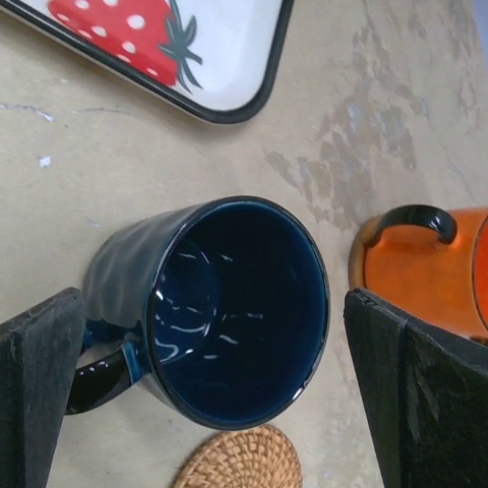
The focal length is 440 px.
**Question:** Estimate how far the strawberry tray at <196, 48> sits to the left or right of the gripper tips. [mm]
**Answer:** 11 mm to the left

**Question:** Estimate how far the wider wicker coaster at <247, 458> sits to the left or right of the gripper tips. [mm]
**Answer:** 19 mm to the right

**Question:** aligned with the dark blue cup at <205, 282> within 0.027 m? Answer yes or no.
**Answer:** no

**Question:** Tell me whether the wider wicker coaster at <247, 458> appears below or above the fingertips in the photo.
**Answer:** below

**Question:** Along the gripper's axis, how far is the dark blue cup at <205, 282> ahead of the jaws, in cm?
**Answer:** 5.2 cm

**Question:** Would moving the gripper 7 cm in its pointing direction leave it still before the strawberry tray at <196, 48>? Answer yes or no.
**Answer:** yes

